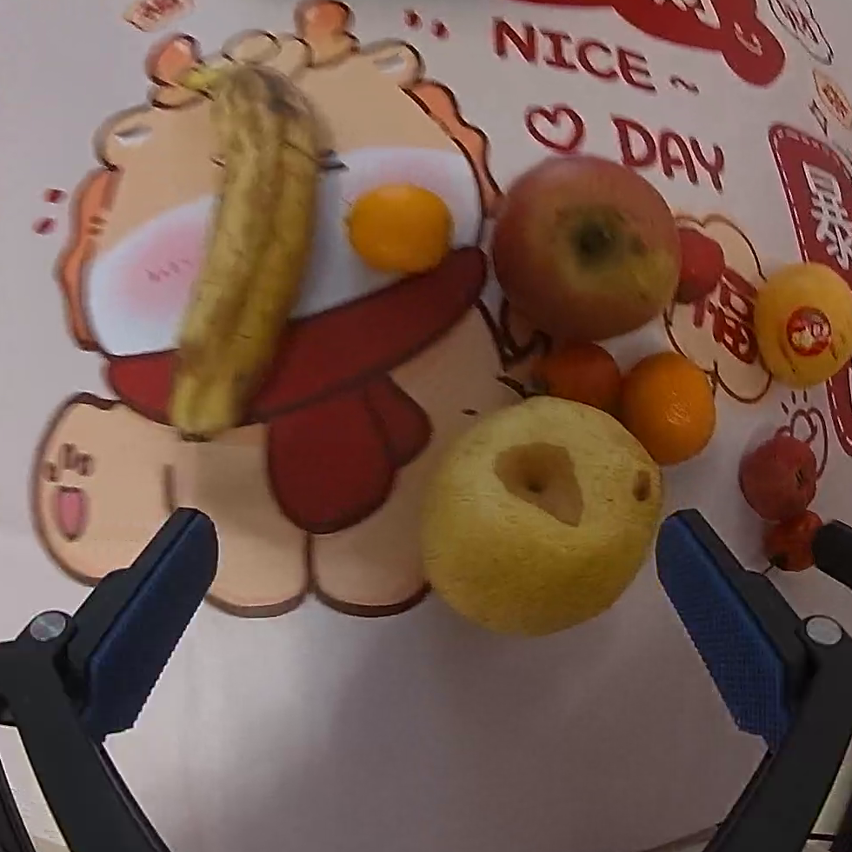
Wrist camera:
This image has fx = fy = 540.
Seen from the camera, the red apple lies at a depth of 15.4 cm.
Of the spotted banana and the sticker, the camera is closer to the spotted banana.
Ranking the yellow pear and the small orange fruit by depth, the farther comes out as the small orange fruit.
